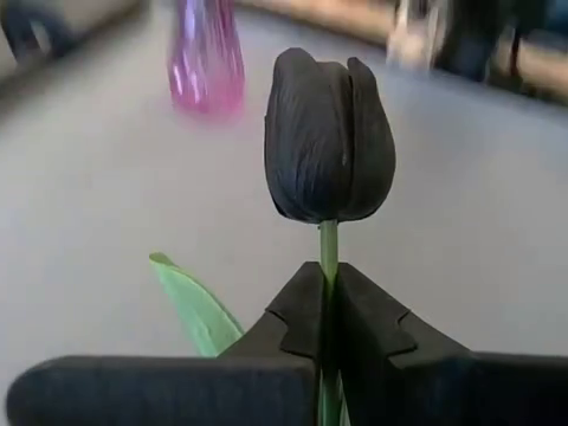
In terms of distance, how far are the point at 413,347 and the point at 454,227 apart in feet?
0.846

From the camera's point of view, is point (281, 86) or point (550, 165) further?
point (550, 165)

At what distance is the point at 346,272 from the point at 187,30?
27.9cm

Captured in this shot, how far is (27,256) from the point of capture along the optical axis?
0.791 feet

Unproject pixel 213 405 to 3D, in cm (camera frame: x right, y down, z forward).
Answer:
(-0.6, 1.8, 3.5)

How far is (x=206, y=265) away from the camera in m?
0.250

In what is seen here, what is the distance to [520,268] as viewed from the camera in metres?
0.274

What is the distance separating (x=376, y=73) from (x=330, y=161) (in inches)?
14.73

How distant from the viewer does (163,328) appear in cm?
22.1

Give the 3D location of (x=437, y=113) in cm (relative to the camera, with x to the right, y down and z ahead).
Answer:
(15.7, -10.2, 38.9)

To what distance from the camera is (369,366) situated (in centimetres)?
6.7

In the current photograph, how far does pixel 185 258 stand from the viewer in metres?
0.252

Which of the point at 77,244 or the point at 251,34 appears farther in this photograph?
the point at 251,34

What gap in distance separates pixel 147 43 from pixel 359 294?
1.398 ft

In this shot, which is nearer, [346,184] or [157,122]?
[346,184]

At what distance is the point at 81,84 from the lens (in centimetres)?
36.0

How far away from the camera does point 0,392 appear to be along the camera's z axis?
0.628 feet

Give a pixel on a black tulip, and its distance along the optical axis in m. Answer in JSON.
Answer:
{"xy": [329, 135], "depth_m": 0.094}
